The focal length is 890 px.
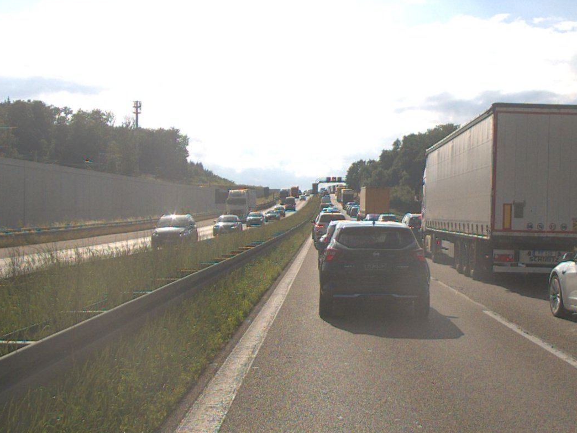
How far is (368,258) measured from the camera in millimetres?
13457

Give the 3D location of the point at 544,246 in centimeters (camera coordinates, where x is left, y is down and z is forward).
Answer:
(-635, 71, 2184)

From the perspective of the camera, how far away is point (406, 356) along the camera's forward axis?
392 inches

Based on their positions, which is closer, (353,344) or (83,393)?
(83,393)

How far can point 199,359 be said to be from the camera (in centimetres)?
940

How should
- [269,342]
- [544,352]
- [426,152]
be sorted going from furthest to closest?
1. [426,152]
2. [269,342]
3. [544,352]

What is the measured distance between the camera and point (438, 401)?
7.47m

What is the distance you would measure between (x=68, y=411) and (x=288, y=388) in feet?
9.04

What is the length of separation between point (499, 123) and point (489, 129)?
1.04 feet

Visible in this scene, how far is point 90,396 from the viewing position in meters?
5.68

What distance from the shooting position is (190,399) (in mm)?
7623

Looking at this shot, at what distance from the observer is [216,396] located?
784 cm

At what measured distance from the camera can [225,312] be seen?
13165mm

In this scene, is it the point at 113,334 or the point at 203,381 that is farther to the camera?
the point at 203,381

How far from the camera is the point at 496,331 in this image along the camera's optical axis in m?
12.1

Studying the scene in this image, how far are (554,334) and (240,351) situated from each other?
4426 millimetres

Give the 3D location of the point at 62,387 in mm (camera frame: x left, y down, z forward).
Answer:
(1573, 1138, 6340)

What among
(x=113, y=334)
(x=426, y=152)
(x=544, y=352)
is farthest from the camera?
(x=426, y=152)

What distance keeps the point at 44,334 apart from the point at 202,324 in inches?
173

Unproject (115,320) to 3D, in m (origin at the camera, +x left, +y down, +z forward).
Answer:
(1.44, 0.83, 7.56)

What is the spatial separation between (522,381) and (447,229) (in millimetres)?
19555

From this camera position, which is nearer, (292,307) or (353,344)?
(353,344)

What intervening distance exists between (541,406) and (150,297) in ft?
12.9
